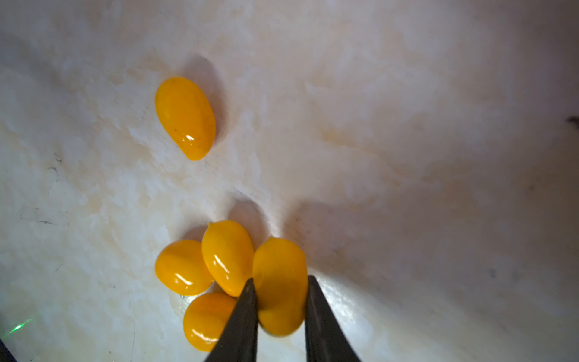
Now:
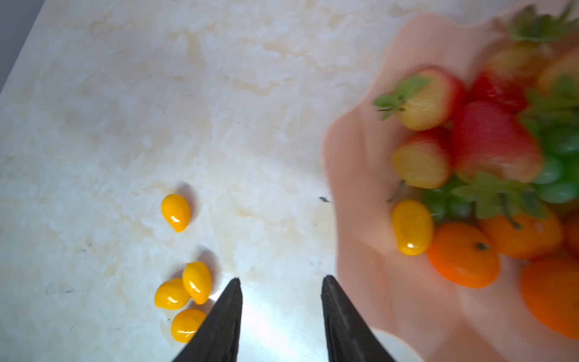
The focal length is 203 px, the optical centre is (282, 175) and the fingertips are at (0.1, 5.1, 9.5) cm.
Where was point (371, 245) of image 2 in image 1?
out of view
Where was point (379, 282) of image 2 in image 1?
out of view
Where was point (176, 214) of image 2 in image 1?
[189, 127]
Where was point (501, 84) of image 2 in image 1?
out of view
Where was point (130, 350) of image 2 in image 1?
[131, 317]
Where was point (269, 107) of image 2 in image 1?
out of view
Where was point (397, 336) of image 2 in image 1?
out of view
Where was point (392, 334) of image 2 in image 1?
out of view
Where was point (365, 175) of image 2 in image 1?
out of view
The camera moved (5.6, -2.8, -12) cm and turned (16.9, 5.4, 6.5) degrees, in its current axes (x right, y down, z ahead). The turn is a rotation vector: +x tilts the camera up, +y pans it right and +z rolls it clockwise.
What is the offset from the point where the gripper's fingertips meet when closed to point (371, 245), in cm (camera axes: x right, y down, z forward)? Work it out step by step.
In image 1: out of view, so can't triangulate
Estimated depth: about 15.9 cm
Right of the camera: about 6.9 cm
Down from the camera: about 5.1 cm
Offset = (right, down, depth) - fingertips = (6.9, 5.1, 15.9) - (0.1, 5.1, 9.5) = (6.8, 0.0, 6.4) cm
Between the fingers? no
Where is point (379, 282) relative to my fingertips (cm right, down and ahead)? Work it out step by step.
In image 1: out of view, so can't triangulate
Estimated depth: about 14.6 cm
Right of the camera: about 7.0 cm
Down from the camera: about 7.2 cm
Offset = (right, down, depth) - fingertips = (7.0, 7.2, 14.6) - (0.1, 5.1, 9.5) = (6.9, 2.1, 5.1) cm
Between the fingers? no
